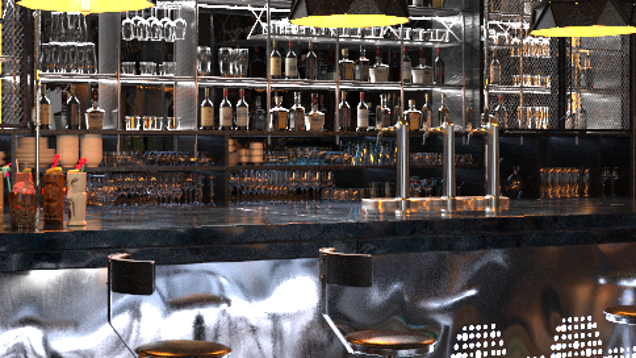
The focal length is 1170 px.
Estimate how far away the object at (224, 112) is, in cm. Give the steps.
Endpoints: (224, 88), (225, 130)
True size ≈ 29.1 cm
Apparent size = sqrt((225 - 224)^2 + (130 - 88)^2) = 42 px
Depth = focal length * true size / apparent size = 1170 * 29.1 / 42 = 810.6 cm
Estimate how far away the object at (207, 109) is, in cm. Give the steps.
Endpoints: (208, 88), (207, 129)
True size ≈ 28.4 cm
Apparent size = sqrt((208 - 207)^2 + (129 - 88)^2) = 41 px
Depth = focal length * true size / apparent size = 1170 * 28.4 / 41 = 810.4 cm
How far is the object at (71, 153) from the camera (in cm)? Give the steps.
Endpoints: (57, 150), (102, 150)
True size ≈ 29.7 cm
Apparent size = 102 - 57 = 45 px
Depth = focal length * true size / apparent size = 1170 * 29.7 / 45 = 772.2 cm
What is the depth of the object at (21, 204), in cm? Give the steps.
Endpoints: (21, 172), (24, 229)
True size ≈ 22.0 cm
Apparent size = sqrt((24 - 21)^2 + (229 - 172)^2) = 57 px
Depth = focal length * true size / apparent size = 1170 * 22.0 / 57 = 451.6 cm
